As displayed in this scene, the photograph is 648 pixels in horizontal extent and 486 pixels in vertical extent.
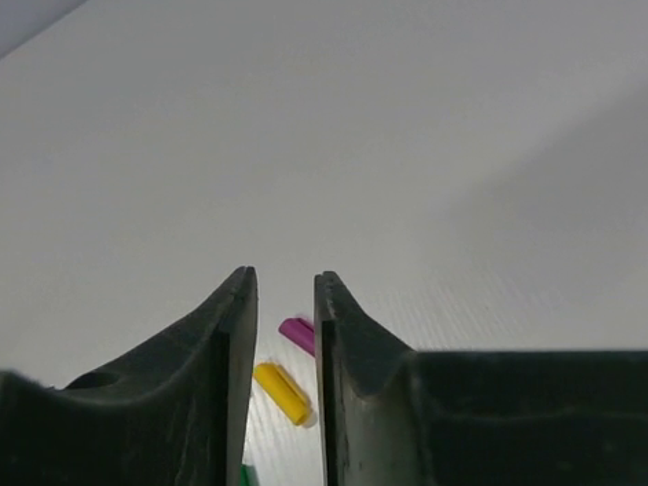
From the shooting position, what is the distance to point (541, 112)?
12.63 inches

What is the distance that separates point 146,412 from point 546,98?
0.321 metres

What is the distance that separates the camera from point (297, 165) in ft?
1.228

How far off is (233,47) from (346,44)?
0.105 meters

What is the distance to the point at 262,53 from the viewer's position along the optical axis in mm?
430

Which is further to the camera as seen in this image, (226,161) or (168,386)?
(226,161)

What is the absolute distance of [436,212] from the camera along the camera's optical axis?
12.71 inches

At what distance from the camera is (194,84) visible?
0.446 metres

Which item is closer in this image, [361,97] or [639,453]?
[639,453]

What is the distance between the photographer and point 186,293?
14.50 inches

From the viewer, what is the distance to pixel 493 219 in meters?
0.308

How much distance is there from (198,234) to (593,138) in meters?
0.259

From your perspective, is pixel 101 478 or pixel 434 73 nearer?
pixel 101 478

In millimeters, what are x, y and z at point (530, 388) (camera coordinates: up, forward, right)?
(-9, 34, 13)

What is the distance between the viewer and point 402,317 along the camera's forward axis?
0.307 m

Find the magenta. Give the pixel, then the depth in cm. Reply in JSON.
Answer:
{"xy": [297, 333], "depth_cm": 31.8}

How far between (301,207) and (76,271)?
0.630 ft

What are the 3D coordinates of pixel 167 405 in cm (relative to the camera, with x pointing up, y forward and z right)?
(-2.1, 7.0, -2.0)
